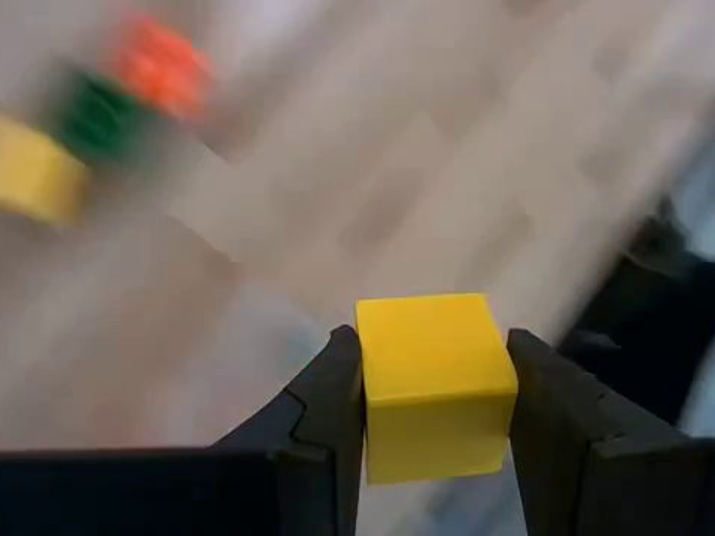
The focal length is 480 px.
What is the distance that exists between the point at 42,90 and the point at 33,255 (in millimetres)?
76

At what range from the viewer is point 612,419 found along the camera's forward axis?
6.4cm

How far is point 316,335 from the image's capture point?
0.321m

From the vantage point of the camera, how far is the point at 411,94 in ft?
0.996

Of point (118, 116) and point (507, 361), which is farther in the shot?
point (118, 116)

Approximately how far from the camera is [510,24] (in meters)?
0.323

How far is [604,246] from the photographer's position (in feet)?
1.416

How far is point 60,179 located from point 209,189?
0.226 feet

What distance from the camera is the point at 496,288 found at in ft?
1.256

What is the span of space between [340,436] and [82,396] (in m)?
0.248

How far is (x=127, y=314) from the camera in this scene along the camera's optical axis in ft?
0.867

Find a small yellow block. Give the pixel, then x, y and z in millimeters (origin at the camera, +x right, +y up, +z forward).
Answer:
(432, 381), at (14, -20, 86)

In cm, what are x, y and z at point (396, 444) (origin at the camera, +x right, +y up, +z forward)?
(0.8, -3.3, 9.0)

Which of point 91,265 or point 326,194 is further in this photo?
point 326,194

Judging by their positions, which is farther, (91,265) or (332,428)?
(91,265)

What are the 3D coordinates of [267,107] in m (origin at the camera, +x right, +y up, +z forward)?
(-0.049, 0.087, 0.267)

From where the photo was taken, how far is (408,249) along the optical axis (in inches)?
13.18

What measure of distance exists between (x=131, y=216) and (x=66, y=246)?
33 mm
